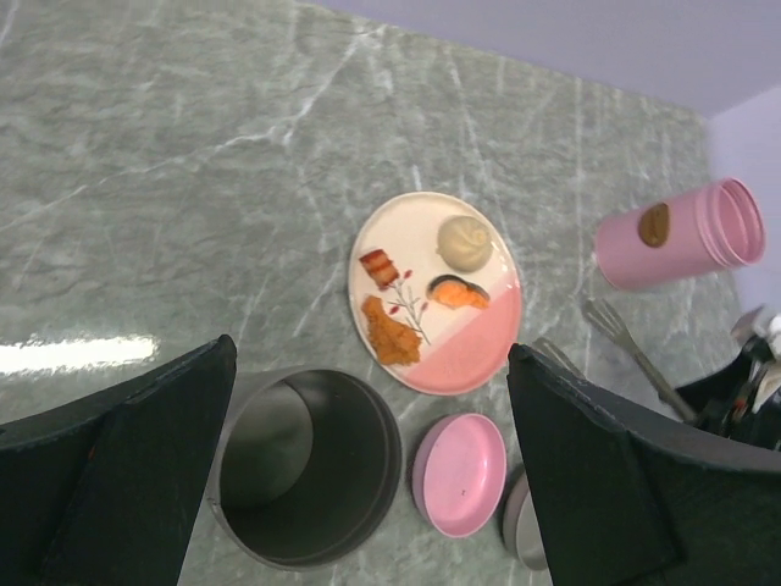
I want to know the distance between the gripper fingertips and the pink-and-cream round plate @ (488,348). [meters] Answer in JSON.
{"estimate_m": 0.380}
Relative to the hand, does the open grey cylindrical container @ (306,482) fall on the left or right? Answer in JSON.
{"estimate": "left"}
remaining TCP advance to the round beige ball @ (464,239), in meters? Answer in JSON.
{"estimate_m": 0.271}
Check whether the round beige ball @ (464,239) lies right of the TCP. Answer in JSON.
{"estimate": true}
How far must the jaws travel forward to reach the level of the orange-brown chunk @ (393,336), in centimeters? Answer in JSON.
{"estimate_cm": 15.8}
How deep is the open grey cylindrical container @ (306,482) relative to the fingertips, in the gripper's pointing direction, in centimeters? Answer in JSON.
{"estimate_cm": 4.4}
